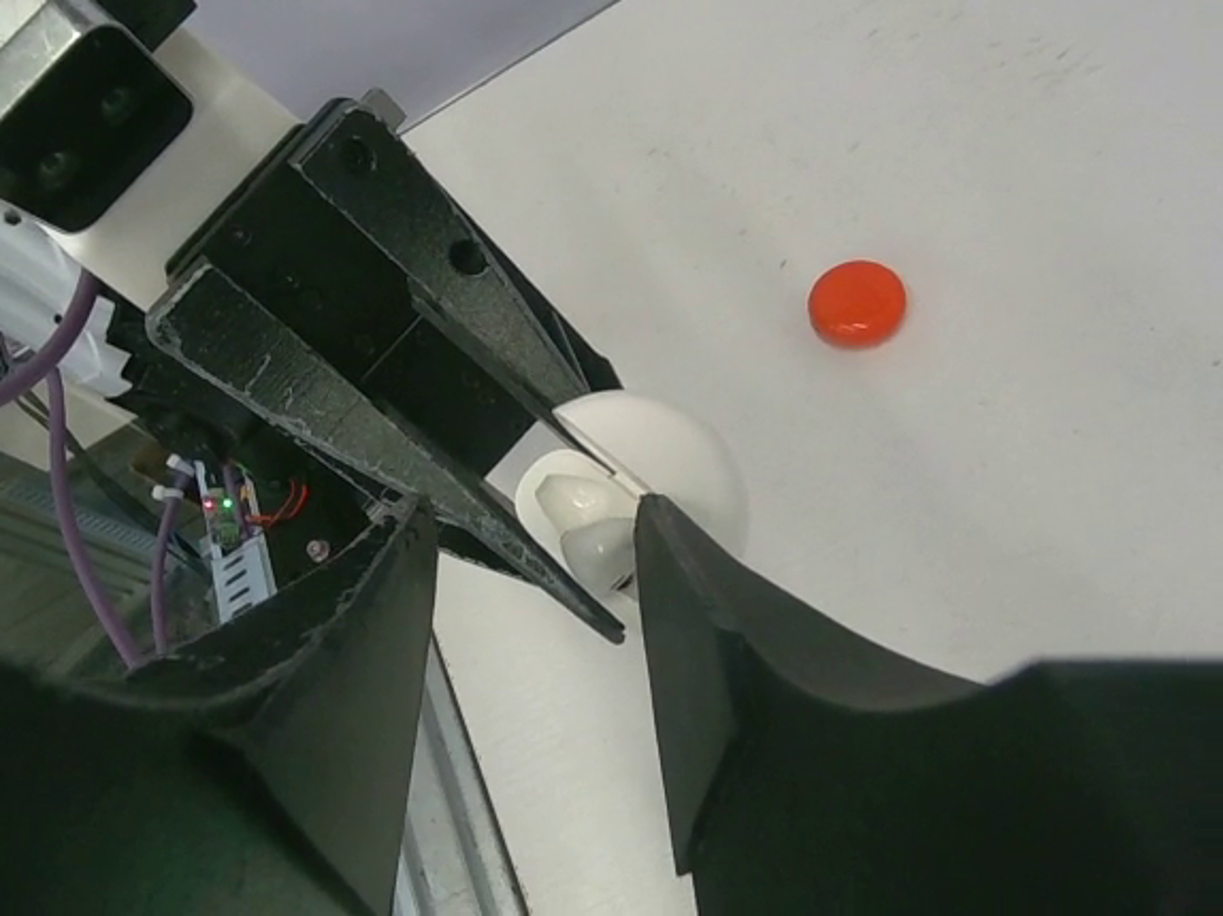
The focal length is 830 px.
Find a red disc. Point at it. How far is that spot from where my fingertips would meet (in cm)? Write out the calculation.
Where the fingertips would meet: at (536, 509), depth ≈ 14.9 cm
Red disc: at (855, 303), depth ≈ 43.3 cm
Forward = object depth − fingertip depth = 43.3 − 14.9 = 28.4 cm
Right of the fingertips ≈ 16.4 cm
Down from the fingertips ≈ -7.4 cm
Total distance = √(forward² + right² + down²) = √(28.4² + 16.4² + (-7.4)²) = 33.6 cm
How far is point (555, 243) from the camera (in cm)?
54.8
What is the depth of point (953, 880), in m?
0.043
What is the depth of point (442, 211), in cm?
18.6
